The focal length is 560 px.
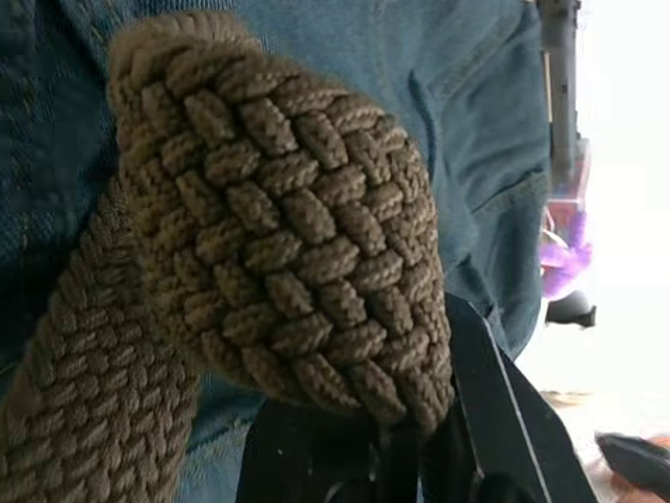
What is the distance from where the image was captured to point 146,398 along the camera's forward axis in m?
0.10

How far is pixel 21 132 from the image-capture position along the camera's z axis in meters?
0.10

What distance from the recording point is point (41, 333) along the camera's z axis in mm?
94

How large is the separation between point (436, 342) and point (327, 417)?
0.01 m

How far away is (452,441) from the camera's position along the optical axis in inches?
2.31

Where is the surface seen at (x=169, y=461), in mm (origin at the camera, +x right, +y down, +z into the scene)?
(-30, 38, 99)

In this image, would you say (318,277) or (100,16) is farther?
(100,16)

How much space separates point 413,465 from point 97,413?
5.6 cm

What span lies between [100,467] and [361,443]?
0.176ft

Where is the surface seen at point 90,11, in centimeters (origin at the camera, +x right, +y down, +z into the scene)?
(-4.5, -4.4, 10.5)

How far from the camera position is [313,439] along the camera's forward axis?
2.26 inches

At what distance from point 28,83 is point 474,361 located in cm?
9.0

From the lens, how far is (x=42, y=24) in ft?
0.33

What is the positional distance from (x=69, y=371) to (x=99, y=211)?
3.1 cm

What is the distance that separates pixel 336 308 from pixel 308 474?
17 mm

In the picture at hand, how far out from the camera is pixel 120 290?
97 mm

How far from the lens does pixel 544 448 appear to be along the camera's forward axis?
0.06m

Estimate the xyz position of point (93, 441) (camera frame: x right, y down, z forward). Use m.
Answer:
(-0.039, 0.031, 0.089)

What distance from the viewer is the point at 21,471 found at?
8.4 cm

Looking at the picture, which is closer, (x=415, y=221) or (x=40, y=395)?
(x=415, y=221)
